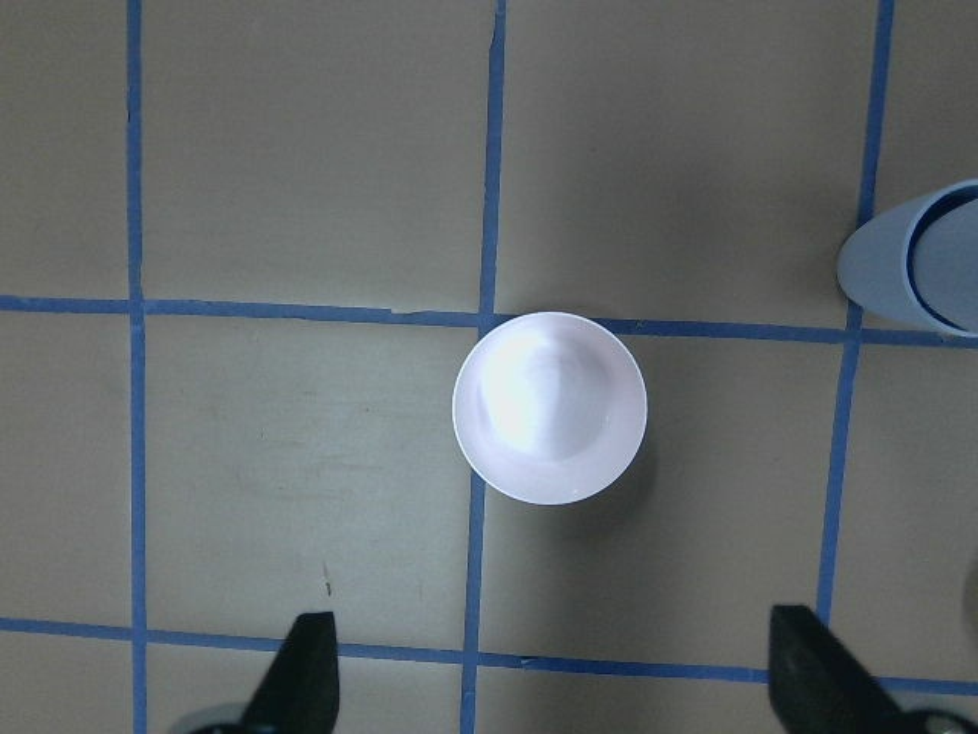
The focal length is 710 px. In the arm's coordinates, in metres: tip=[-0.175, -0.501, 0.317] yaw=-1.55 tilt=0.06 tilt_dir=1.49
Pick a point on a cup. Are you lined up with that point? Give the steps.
Cup: at (547, 401)
Going straight down, the gripper lands at: (538, 408)
Error right in the picture ≈ 0.006 m
Error up in the picture ≈ 0.005 m
Picture right, in the arm's axes = (cos(yaw), sin(yaw)) = (cos(-1.55), sin(-1.55)) = (0.021, -1.000)
Picture up, in the arm's axes = (-sin(yaw), cos(yaw)) = (1.000, 0.021)
Move = error right · picture right + error up · picture up = 0.006 · (0.021, -1.000) + 0.005 · (1.000, 0.021) = (0.005, -0.006) m
Goal = tip + move = (-0.175, -0.501) + (0.005, -0.006) = (-0.170, -0.507) m
Length of the move = √(0.005² + (-0.006)²) = 0.008 m
Lined up (within 0.02 m)? 0.008 < 0.02, so yes
